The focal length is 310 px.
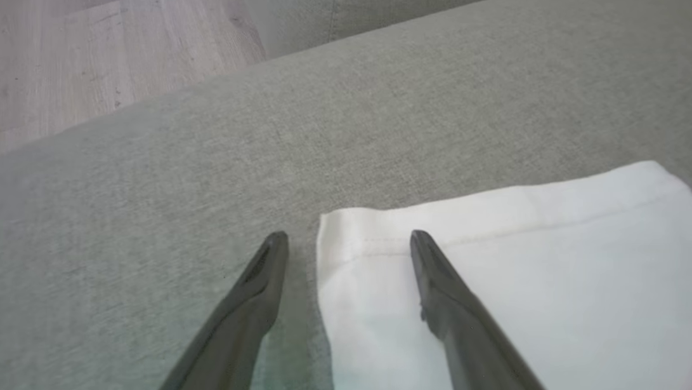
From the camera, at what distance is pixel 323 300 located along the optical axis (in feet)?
0.328

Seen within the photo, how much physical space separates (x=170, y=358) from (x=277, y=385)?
0.036 meters

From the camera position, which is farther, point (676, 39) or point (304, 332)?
point (676, 39)

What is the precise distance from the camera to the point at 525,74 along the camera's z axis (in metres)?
0.156

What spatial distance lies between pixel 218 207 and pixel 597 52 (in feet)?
0.679

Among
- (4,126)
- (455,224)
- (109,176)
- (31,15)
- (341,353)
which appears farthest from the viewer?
(31,15)

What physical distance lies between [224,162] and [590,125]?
0.530ft

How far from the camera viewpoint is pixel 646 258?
0.103 meters

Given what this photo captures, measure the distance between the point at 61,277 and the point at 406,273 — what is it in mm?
126

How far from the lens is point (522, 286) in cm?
10.1

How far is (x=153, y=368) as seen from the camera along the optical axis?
0.093 m

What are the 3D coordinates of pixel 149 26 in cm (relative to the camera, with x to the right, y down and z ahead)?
(-43.7, -37.3, 69.6)

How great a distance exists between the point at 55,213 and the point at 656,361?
0.226 metres

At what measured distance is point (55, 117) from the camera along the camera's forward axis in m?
0.584

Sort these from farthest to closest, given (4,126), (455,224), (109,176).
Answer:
1. (4,126)
2. (109,176)
3. (455,224)

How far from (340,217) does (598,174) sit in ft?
0.344

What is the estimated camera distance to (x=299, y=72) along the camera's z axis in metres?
0.166

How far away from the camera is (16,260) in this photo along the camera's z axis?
4.53 inches

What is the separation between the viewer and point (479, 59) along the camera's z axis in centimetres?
16.2

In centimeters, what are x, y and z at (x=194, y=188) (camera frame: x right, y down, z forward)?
(-6.2, -0.3, 12.7)

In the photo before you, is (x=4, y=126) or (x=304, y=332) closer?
(x=304, y=332)

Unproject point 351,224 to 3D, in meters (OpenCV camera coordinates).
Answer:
(0.002, 0.011, 0.112)

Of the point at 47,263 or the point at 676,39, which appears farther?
the point at 676,39
